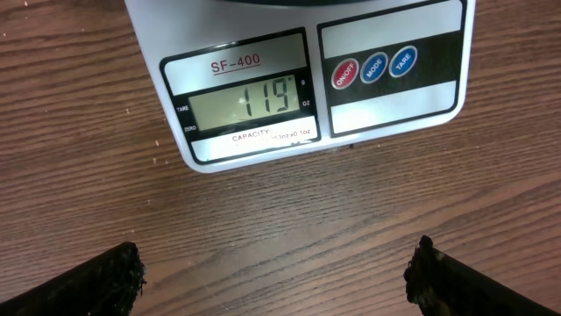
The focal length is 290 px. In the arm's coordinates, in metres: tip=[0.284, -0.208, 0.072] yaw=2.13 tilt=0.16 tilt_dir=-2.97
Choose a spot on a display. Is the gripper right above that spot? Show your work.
Display: at (246, 101)
Spot straight below the gripper: (271, 174)
Offset right in the image ~ -0.013 m
Offset up in the image ~ 0.046 m
Image right, in the arm's axes = (cos(yaw), sin(yaw)) = (cos(2.13), sin(2.13)) = (-0.531, 0.848)
Image up, in the arm's axes = (-sin(yaw), cos(yaw)) = (-0.848, -0.531)
Move = offset right * image right + offset up * image up = -0.013 * (-0.531, 0.848) + 0.046 * (-0.848, -0.531) = (-0.032, -0.035) m
New position = tip + move = (0.284, -0.208) + (-0.032, -0.035) = (0.252, -0.243) m
Distance to move = sqrt((-0.032)**2 + (-0.035)**2) = 0.047 m
Lined up (within 0.02 m)? 0.047 >= 0.02, so no
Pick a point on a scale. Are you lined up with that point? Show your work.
Scale: at (386, 101)
Spot straight below the gripper: (271, 174)
Offset right in the image ~ 0.058 m
Offset up in the image ~ 0.046 m
Image right, in the arm's axes = (cos(yaw), sin(yaw)) = (cos(2.13), sin(2.13)) = (-0.531, 0.848)
Image up, in the arm's axes = (-sin(yaw), cos(yaw)) = (-0.848, -0.531)
Move = offset right * image right + offset up * image up = 0.058 * (-0.531, 0.848) + 0.046 * (-0.848, -0.531) = (-0.070, 0.025) m
New position = tip + move = (0.284, -0.208) + (-0.070, 0.025) = (0.214, -0.183) m
Distance to move = sqrt((-0.070)**2 + 0.025**2) = 0.074 m
Lined up (within 0.02 m)? 0.074 >= 0.02, so no
